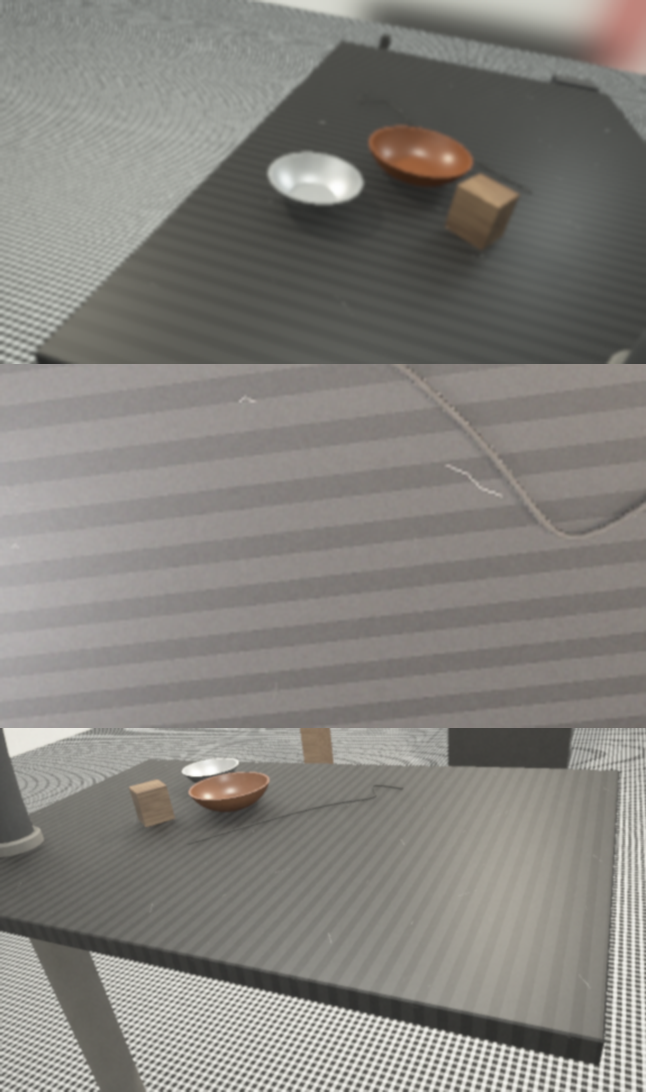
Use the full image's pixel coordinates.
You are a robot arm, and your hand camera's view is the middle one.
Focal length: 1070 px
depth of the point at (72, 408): 38.9 cm
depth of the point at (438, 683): 45.2 cm
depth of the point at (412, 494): 40.7 cm
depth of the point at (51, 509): 40.9 cm
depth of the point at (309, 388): 38.6 cm
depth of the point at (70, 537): 41.6 cm
